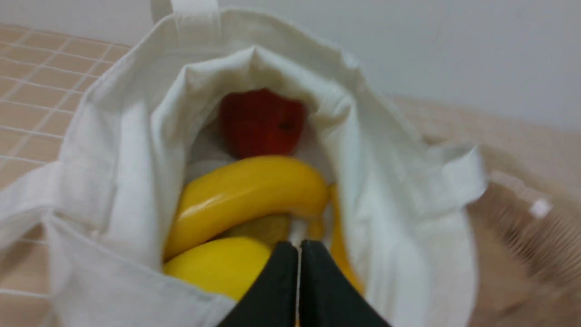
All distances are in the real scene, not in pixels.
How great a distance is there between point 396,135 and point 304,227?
0.098m

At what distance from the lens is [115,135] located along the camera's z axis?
20.4 centimetres

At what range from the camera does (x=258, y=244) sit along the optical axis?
0.243 meters

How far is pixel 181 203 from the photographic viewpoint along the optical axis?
9.51 inches

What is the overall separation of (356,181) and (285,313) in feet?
0.647

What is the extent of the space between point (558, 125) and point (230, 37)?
2.293ft

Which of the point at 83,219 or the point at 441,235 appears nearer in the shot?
the point at 83,219

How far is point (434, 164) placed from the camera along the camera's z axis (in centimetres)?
26.4

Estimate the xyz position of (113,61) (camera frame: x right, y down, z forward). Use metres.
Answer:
(-0.240, -0.143, 0.551)

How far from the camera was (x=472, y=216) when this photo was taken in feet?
1.562

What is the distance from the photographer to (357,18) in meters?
0.591

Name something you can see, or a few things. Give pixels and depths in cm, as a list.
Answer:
- banana (244, 195): 26.2 cm
- red fruit (261, 120): 31.9 cm
- lemon (222, 266): 21.6 cm
- kiwi (266, 227): 29.6 cm
- bag (390, 181): 27.4 cm

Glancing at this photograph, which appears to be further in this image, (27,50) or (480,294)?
(27,50)

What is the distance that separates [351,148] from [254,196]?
0.234 ft

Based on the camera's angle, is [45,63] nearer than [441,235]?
No

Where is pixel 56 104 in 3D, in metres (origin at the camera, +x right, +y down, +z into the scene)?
(-0.257, -0.070, 0.450)

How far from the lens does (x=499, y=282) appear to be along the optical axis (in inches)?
15.69

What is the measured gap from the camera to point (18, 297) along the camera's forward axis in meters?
0.270
